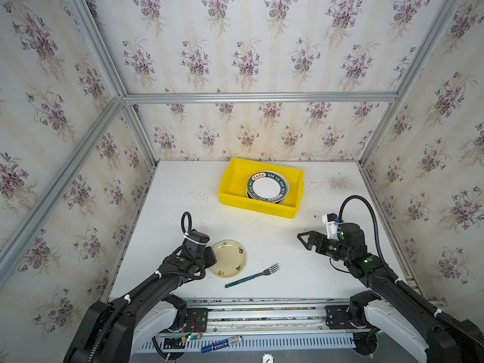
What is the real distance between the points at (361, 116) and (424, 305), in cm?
88.3
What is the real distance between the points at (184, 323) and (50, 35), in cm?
95.9
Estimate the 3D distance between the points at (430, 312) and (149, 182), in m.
1.210
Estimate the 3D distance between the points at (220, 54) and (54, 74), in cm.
55.3
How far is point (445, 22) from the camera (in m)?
0.762
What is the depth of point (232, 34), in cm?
85.4
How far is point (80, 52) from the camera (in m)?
0.752
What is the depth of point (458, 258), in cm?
73.6
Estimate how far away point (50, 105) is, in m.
0.638
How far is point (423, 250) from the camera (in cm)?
88.2
